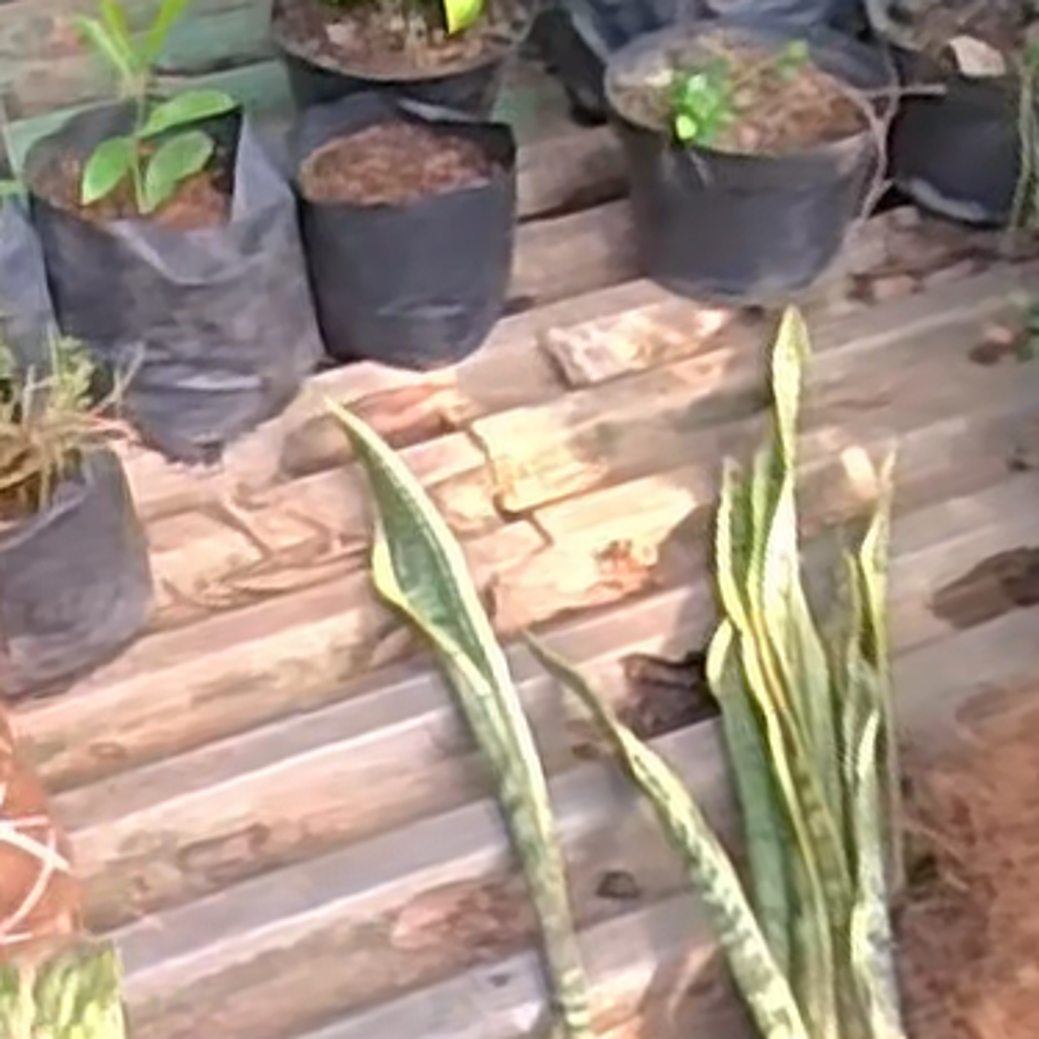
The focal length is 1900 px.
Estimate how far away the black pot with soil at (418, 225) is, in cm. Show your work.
Endpoints: (404, 98), (404, 369)
Real size ≈ 16.1 cm
Size in the image = 369 − 98 = 271 px
Distance from the camera = focal length × real size ÷ size in the image = 1900 × 16.1 ÷ 271 = 112.9 cm
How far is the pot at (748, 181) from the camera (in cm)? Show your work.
Endpoints: (606, 101), (892, 102)
Real size ≈ 17.7 cm
Size in the image = √((892 − 606)² + (102 − 101)²) = 286 px
Distance from the camera = focal length × real size ÷ size in the image = 1900 × 17.7 ÷ 286 = 117.6 cm
